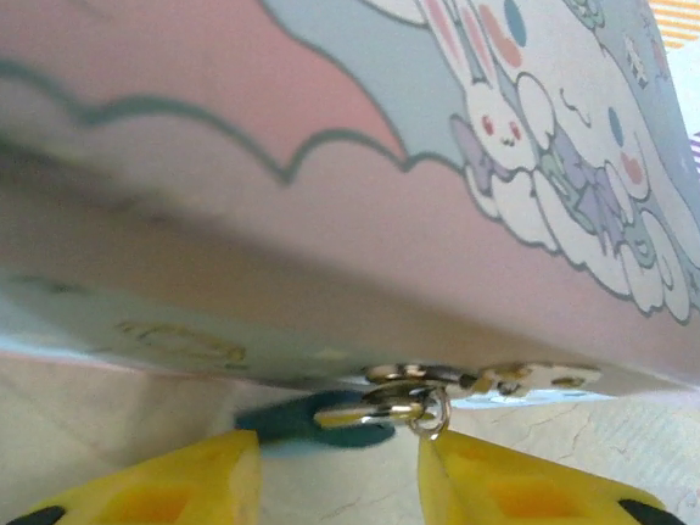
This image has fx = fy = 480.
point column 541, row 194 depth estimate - 5.8 centimetres
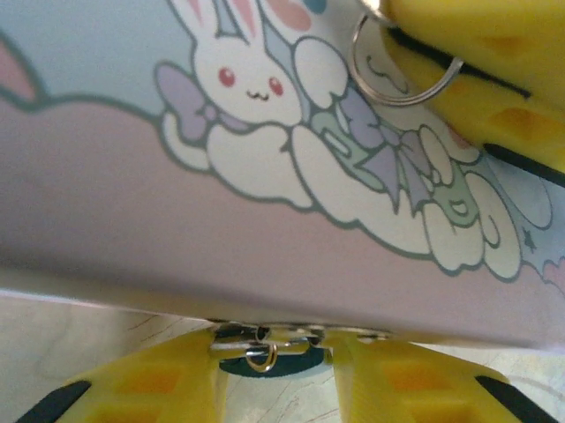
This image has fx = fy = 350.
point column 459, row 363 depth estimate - 6.8 centimetres
